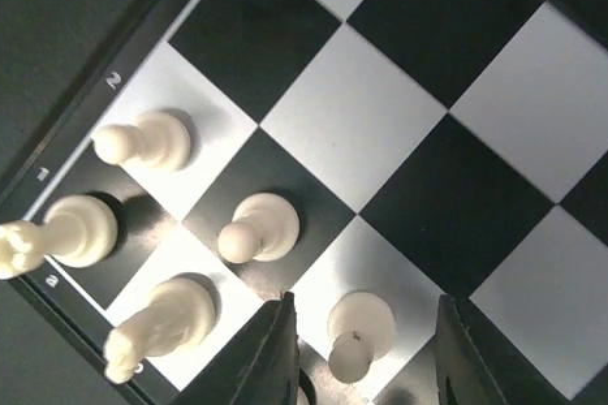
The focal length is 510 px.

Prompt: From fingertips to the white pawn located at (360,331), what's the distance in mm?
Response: 13 mm, roughly.

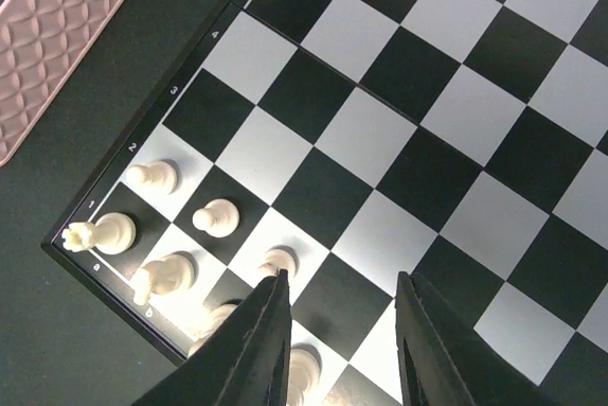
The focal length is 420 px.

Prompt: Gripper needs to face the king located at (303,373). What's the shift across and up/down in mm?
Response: 14 mm to the left and 72 mm down in the tool frame.

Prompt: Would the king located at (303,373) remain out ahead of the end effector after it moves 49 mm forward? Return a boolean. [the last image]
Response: false

